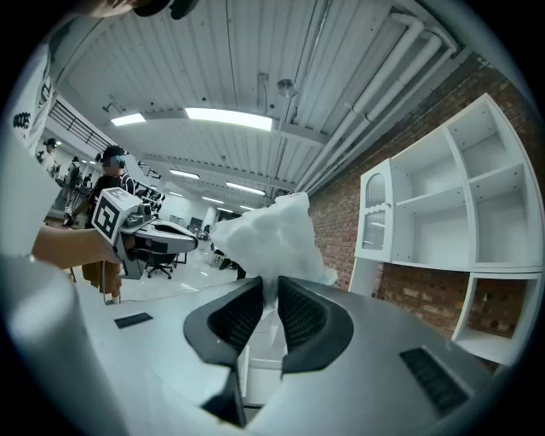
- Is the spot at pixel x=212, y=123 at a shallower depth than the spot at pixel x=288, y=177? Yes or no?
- Yes
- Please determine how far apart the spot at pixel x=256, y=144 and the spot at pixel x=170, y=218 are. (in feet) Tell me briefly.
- roughly 15.4 ft
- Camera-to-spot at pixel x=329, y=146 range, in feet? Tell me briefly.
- Somewhere near 4.7 ft.
